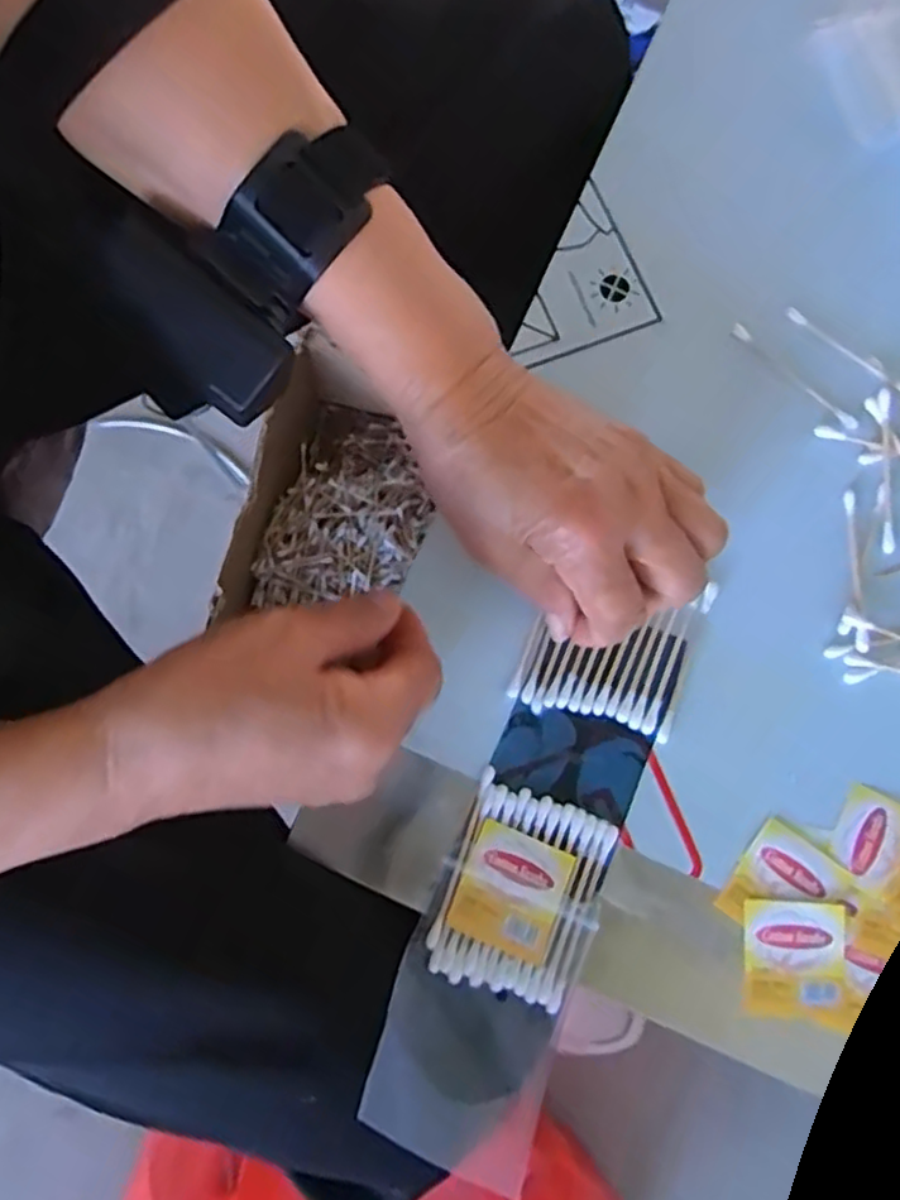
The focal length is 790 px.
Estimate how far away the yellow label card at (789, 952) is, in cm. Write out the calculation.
Edge pixels: (794, 901), (794, 1019)
Physical span ≈ 4.7 cm
Apparent span = 1019 − 901 = 118 px
Distance from the camera = focal length × physical span ÷ apparent span = 790 × 4.7 ÷ 118 = 31.5 cm
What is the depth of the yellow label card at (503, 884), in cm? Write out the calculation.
Edge pixels: (537, 840), (488, 947)
Physical span ≈ 4.7 cm
Apparent span = √((537 − 488)² + (947 − 840)²) = 118 px
Distance from the camera = focal length × physical span ÷ apparent span = 790 × 4.7 ÷ 118 = 31.5 cm
